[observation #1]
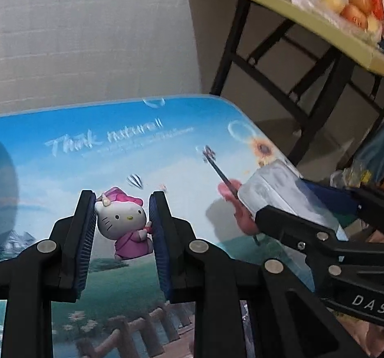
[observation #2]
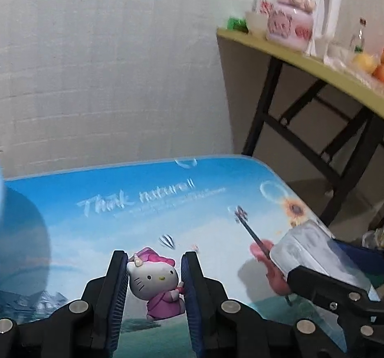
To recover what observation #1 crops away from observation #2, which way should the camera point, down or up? up
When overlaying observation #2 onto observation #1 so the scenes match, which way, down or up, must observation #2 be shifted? up
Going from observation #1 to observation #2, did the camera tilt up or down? up
